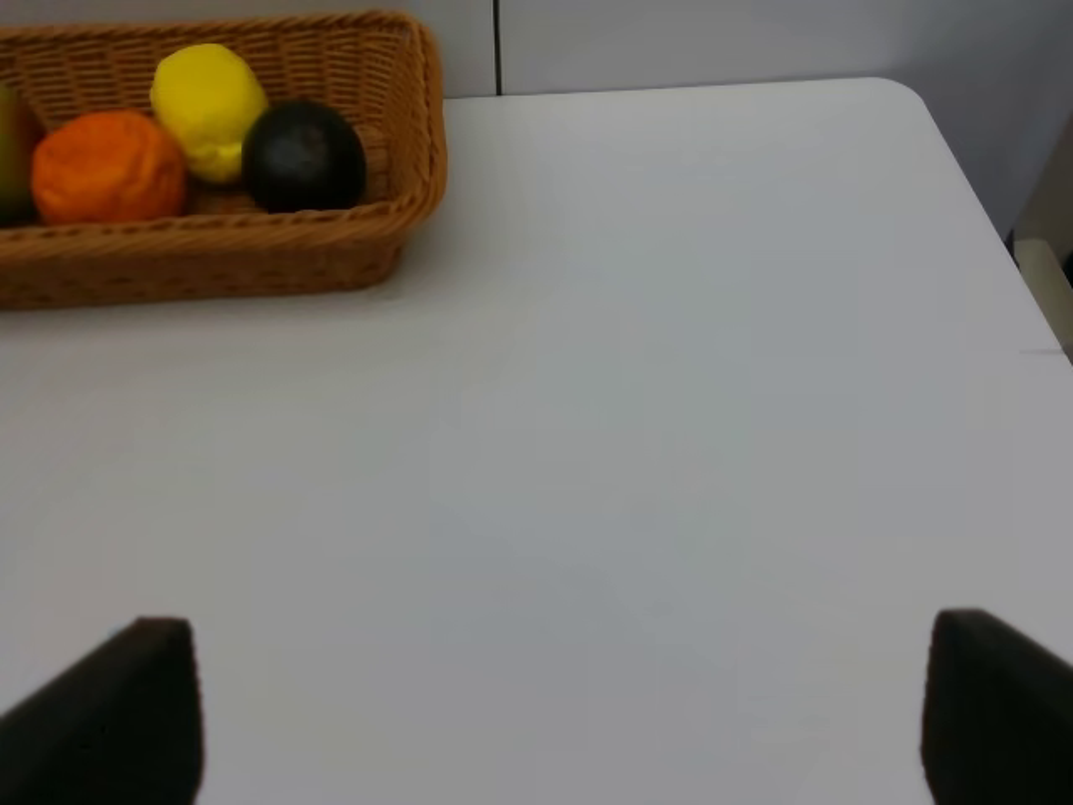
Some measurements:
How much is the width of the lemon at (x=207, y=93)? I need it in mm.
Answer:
~53 millimeters
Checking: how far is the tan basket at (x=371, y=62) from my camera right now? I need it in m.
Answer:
~0.600 meters
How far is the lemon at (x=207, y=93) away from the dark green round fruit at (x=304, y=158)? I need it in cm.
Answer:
~7.0 centimeters
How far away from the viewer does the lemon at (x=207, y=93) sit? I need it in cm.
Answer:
~53.2 centimeters
